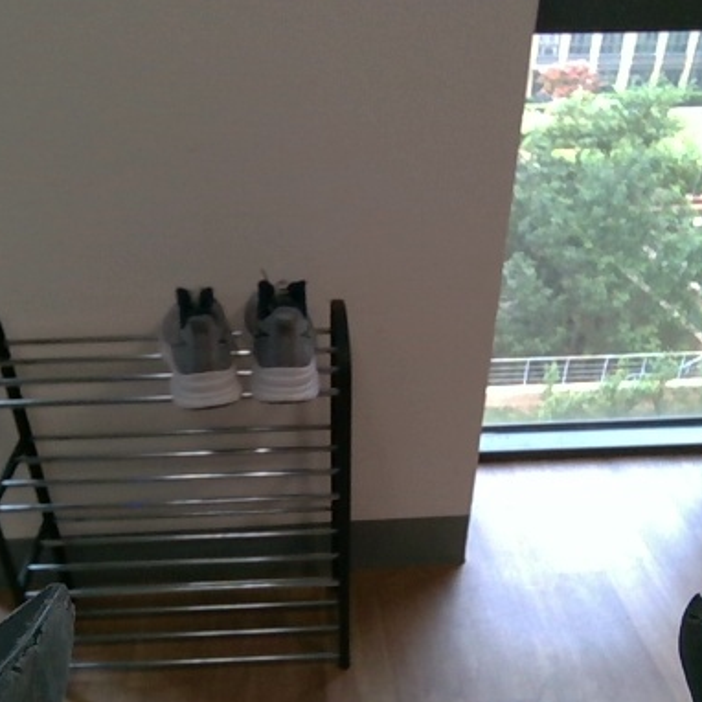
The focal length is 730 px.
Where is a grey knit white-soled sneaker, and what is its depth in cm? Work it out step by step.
Location: (197, 333)
Edges: (189, 291), (207, 407)
Size in the image = sqrt((207 - 189)^2 + (407 - 291)^2) = 117 px
Real size: about 13.3 cm
Depth = focal length * real size / size in the image = 730 * 13.3 / 117 = 83.0 cm
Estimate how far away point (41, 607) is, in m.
0.091
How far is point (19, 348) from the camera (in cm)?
93.0
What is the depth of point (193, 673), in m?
1.062
